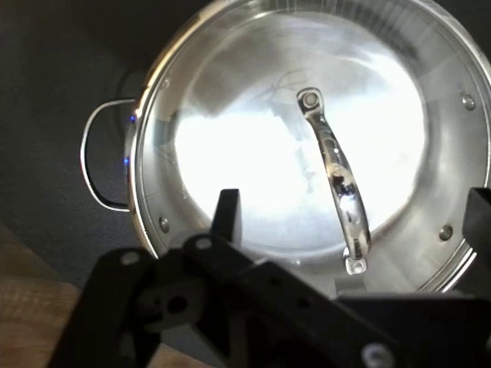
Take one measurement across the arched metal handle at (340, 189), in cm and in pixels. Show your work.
True size: about 10.7 cm
Edge pixels: (312, 88), (364, 271)
Size in the image = sqrt((364 - 312)^2 + (271 - 88)^2) = 190 px
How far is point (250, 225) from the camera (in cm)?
38.9
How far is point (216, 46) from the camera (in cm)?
34.1
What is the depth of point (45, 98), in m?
0.348
